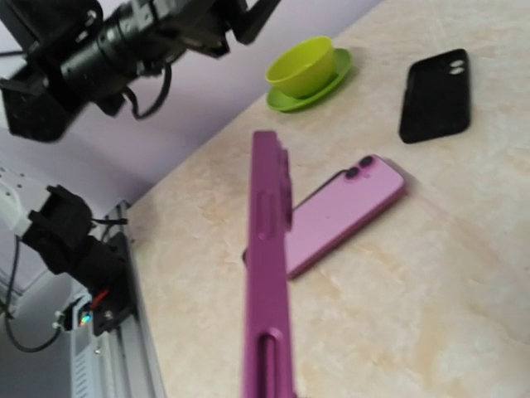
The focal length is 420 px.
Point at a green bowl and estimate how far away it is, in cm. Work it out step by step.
Pixel: (310, 76)
Edges: (277, 89), (333, 50)
Apparent size = √((333 - 277)² + (89 - 50)²) = 68 px
Actual size ≈ 9.9 cm
Distance from the camera = focal length · actual size / apparent size = 420 · 9.9 / 68 = 61.1 cm
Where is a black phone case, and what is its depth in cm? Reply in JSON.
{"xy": [436, 101], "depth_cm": 43.8}
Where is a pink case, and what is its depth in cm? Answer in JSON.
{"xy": [346, 202], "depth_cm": 39.0}
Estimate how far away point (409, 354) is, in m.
0.27
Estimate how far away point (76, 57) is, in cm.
32.1
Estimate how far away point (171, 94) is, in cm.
72.5
